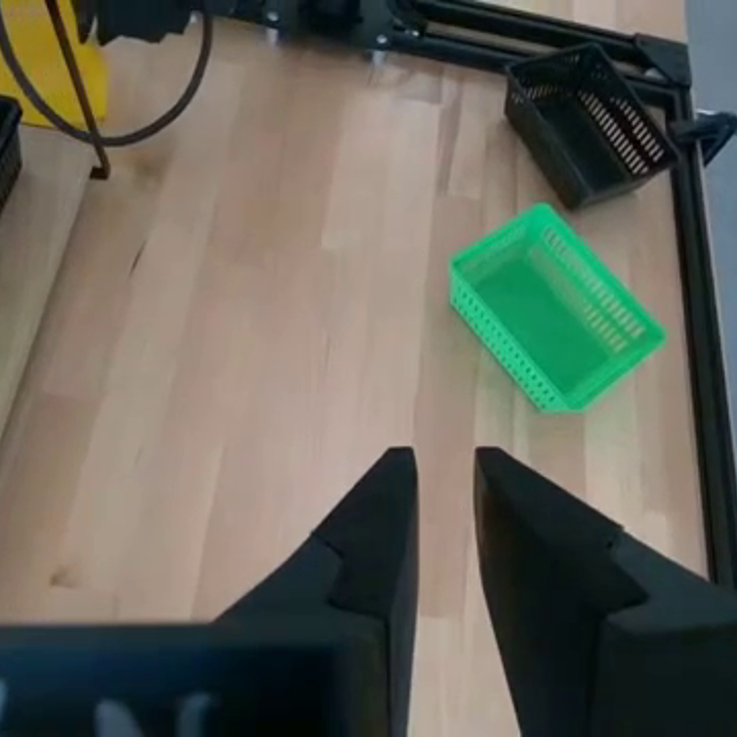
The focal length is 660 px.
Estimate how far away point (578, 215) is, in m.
0.617
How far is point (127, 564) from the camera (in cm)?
43.8
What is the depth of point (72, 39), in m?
0.482
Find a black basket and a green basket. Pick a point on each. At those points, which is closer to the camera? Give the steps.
Black basket: pixel (598, 144), depth ~ 64.8 cm
Green basket: pixel (547, 308), depth ~ 56.7 cm
Comparison: 56.7 < 64.8
Closer to the camera: green basket
